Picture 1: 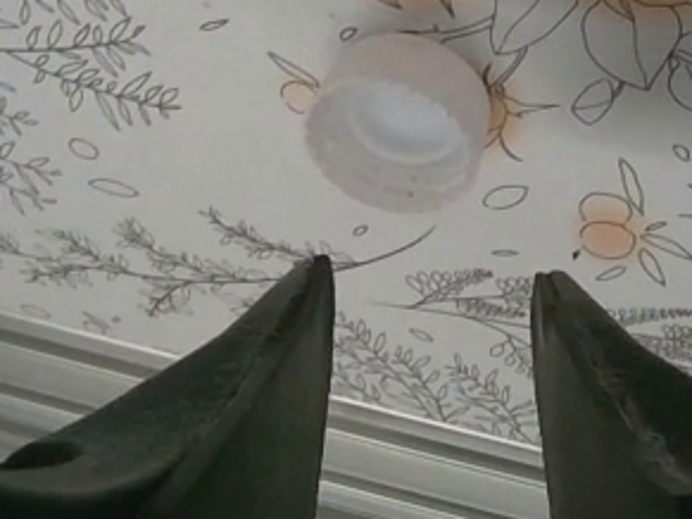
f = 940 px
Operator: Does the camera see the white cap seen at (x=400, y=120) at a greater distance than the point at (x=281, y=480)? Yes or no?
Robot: yes
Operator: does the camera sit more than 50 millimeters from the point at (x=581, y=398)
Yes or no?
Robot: yes
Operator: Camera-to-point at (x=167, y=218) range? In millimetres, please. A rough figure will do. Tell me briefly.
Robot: 211 millimeters or so.
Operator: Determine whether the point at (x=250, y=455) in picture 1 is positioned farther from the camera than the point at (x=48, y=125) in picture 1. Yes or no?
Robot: no
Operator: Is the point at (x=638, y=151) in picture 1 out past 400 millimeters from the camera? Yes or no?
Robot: no
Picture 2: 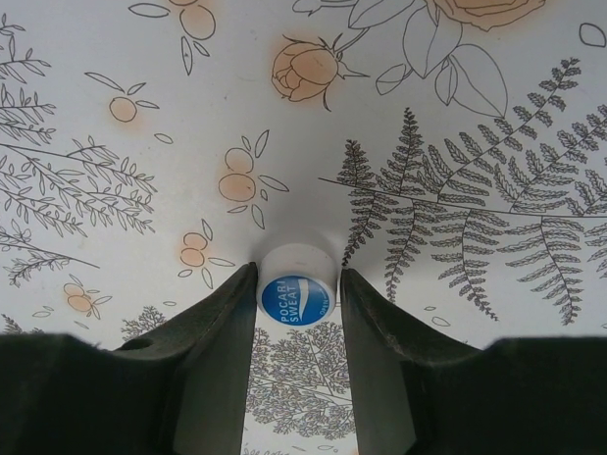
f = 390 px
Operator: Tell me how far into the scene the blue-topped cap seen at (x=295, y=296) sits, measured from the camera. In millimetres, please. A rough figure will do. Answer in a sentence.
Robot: The blue-topped cap seen at (x=295, y=296) sits about 134 millimeters away.
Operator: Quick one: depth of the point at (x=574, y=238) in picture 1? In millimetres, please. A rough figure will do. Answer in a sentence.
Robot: It's 178 millimeters away.
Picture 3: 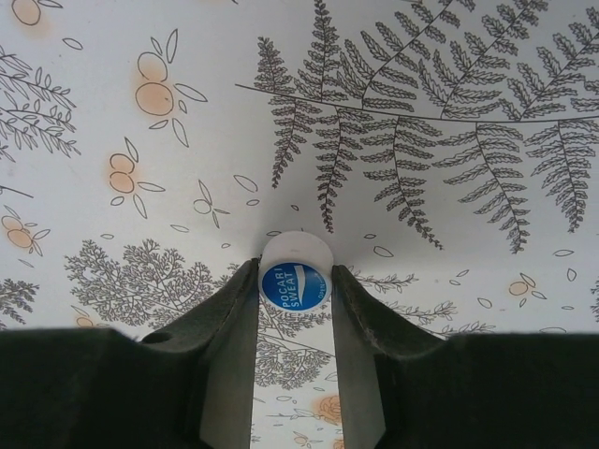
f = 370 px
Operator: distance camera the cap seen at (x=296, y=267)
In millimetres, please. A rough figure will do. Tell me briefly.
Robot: Somewhere near 130 millimeters.
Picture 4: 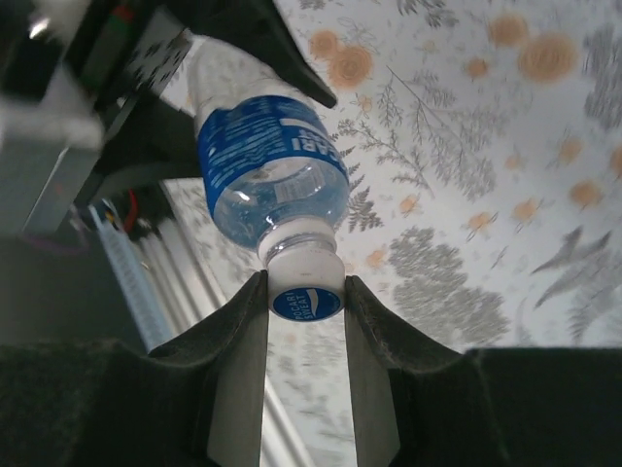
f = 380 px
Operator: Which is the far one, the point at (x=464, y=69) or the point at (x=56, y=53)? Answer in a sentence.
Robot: My answer is the point at (x=464, y=69).
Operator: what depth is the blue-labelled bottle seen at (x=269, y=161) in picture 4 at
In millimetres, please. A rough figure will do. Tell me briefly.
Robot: Maybe 145 millimeters.
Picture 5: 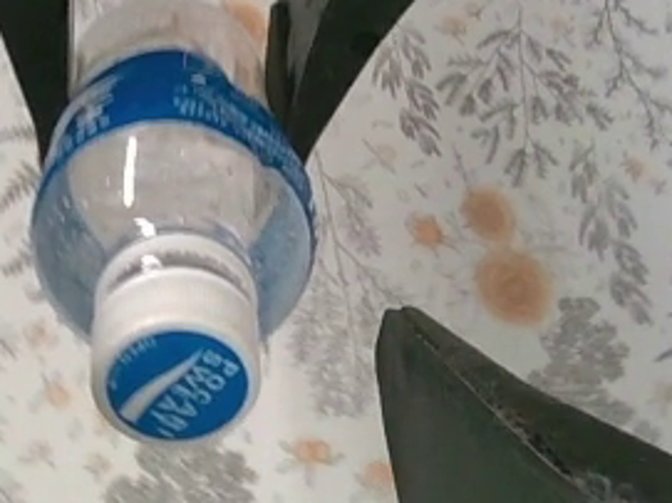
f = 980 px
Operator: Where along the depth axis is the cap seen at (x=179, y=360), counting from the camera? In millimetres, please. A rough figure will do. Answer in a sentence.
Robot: It's 163 millimeters away.
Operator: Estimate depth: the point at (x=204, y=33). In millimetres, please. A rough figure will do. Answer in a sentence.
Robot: Its depth is about 261 millimeters.
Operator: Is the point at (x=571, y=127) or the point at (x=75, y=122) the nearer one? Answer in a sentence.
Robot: The point at (x=75, y=122) is the nearer one.
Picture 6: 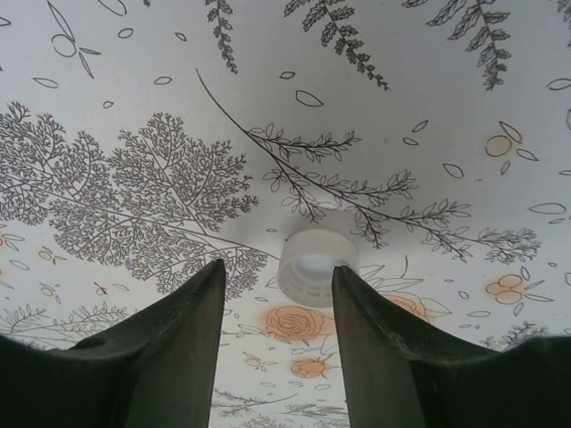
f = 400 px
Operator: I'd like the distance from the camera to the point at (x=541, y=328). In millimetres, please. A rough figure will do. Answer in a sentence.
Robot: It's roughly 169 millimeters from the lens.
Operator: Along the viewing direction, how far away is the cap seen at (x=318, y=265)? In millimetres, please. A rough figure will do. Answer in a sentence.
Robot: The depth is 151 millimeters.
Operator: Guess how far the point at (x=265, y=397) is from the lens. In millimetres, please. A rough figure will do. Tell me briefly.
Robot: Depth: 236 millimeters.
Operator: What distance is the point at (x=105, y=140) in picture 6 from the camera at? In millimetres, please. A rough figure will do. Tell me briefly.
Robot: Roughly 134 millimeters.
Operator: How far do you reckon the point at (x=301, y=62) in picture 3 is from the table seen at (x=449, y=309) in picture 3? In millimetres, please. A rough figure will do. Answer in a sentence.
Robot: My estimate is 118 millimeters.
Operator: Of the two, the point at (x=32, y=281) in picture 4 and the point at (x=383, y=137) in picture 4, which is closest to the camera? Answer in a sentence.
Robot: The point at (x=383, y=137) in picture 4 is the nearer one.
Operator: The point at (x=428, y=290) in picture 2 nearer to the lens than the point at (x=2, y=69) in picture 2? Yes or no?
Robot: no
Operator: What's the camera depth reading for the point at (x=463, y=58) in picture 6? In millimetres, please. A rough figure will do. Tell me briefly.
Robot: Around 105 millimeters.
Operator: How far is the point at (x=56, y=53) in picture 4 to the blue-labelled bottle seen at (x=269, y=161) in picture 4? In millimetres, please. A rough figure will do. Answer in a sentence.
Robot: It's about 75 millimeters.
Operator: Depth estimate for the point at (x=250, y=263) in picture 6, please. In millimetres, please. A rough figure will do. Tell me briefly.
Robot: Depth: 164 millimeters.
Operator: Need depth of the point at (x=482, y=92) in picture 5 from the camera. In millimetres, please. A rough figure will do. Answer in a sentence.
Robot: I'd estimate 577 millimeters.
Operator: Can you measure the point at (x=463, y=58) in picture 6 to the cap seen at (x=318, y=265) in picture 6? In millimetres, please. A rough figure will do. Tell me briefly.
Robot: Around 84 millimeters, point to point.
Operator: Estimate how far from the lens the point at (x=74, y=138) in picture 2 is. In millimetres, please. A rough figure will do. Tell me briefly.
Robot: 126 millimeters or so.
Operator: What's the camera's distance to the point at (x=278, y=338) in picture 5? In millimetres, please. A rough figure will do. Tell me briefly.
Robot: Estimated at 492 millimeters.
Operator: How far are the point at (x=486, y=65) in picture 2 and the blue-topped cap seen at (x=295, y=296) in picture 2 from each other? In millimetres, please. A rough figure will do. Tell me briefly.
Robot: Looks like 92 millimeters.
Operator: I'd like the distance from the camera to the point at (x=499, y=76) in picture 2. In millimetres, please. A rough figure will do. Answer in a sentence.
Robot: The point at (x=499, y=76) in picture 2 sits about 108 millimeters away.
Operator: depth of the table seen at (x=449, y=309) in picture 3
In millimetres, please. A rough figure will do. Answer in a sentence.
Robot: The depth is 159 millimeters.
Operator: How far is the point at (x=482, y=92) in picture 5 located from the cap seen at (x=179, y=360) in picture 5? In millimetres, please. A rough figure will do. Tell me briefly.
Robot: About 442 millimeters.
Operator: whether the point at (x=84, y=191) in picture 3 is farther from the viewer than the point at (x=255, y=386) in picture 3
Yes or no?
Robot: yes
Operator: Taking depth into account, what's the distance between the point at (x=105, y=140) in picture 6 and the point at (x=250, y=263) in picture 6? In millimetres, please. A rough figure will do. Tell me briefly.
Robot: Estimated: 72 millimeters.
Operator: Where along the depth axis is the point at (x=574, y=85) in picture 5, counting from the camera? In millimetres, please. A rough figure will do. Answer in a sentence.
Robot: It's about 596 millimeters away.
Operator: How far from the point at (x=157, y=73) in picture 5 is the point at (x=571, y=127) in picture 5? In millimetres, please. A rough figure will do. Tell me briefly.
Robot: About 410 millimeters.
